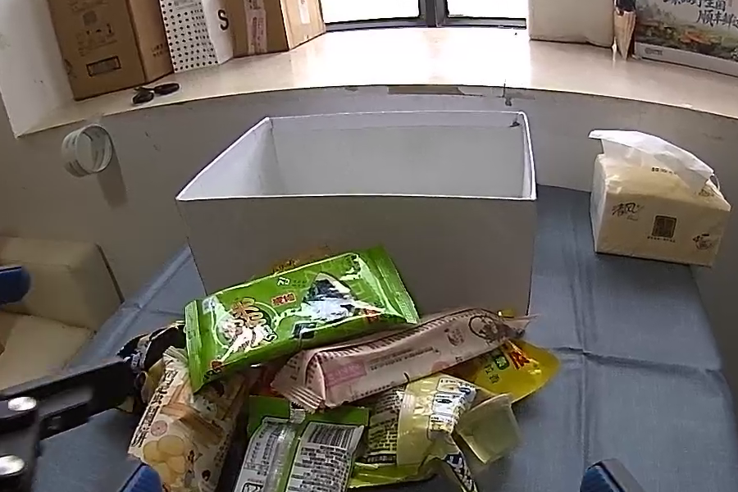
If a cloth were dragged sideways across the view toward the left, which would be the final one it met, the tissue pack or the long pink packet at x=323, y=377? the long pink packet
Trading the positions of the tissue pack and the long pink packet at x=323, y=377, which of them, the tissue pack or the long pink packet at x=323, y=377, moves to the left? the tissue pack
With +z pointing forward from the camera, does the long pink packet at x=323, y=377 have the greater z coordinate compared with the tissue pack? no
